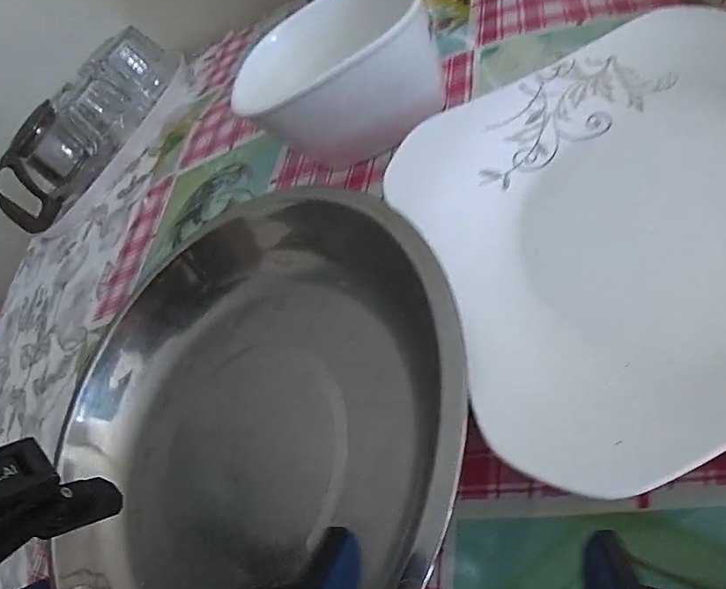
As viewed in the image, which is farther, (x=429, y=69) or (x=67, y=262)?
(x=67, y=262)

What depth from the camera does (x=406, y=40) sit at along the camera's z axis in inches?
8.74

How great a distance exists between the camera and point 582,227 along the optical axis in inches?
7.08

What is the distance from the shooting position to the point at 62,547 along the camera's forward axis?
22.2 centimetres

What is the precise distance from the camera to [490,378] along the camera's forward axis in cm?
14.8

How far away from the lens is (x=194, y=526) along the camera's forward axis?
216 millimetres

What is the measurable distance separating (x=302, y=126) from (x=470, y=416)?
15.8 centimetres

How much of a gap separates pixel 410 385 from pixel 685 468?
0.102m

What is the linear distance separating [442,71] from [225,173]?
16.1 centimetres

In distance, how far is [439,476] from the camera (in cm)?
13.1

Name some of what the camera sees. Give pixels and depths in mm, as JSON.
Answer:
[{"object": "plain white bowl", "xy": [342, 68], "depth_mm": 219}, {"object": "round steel plate", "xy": [245, 393], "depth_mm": 237}, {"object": "square white plate", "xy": [677, 235], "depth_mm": 158}]

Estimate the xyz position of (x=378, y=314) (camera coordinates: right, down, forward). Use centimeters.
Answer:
(0.6, 0.8, 21.1)

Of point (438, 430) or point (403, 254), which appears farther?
point (403, 254)

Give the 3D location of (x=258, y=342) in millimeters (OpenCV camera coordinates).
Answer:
(-49, 21, 249)

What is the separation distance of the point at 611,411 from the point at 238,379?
0.169 m

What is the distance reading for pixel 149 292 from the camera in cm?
27.7

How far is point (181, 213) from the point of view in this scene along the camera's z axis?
0.372 meters

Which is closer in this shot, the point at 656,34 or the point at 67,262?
the point at 656,34
